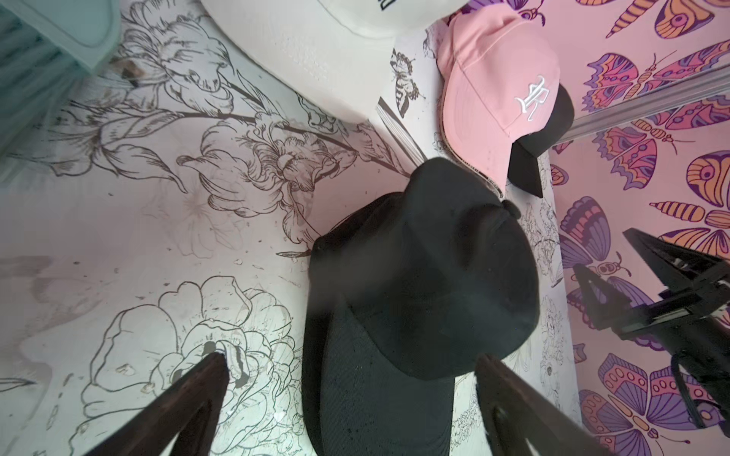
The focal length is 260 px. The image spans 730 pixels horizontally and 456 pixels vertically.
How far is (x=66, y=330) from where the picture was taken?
0.386 ft

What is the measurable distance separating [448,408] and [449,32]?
1.357 ft

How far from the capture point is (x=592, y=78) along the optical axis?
54.1 centimetres

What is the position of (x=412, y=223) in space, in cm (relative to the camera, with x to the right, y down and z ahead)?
(3.1, 0.0, 13.4)

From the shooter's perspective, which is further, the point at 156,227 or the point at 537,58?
the point at 537,58

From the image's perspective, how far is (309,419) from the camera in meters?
0.175

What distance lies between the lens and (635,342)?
527 mm

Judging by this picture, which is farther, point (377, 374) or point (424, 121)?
point (424, 121)

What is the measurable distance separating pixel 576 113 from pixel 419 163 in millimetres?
617

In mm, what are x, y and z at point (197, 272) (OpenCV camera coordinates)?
(-92, 28, 152)

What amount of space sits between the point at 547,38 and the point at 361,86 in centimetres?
45.7

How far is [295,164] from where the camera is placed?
20.2 cm

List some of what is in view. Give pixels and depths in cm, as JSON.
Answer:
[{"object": "pink embroidered fabric cap", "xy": [494, 78], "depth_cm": 32.0}, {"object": "small teal brush", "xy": [60, 35], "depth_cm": 11.9}]

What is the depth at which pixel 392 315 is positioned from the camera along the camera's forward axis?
155 mm

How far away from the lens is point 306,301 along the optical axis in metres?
0.191

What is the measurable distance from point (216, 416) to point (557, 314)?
657mm

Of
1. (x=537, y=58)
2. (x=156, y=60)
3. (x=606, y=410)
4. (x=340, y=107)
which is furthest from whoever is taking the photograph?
(x=606, y=410)

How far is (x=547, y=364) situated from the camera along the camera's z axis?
1.512 ft
